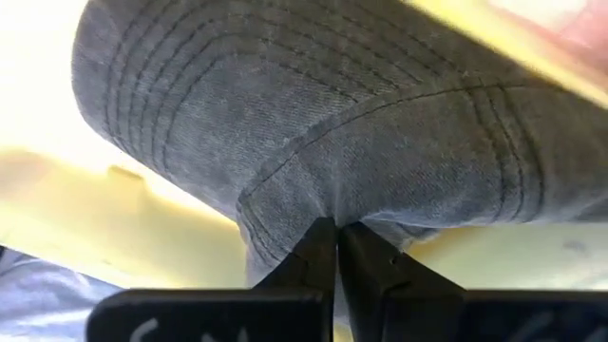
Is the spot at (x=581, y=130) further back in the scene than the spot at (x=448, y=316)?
yes
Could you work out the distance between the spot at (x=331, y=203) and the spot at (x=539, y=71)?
Somewhere around 8.1 cm.
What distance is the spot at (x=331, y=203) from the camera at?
It's 10.6 cm away.
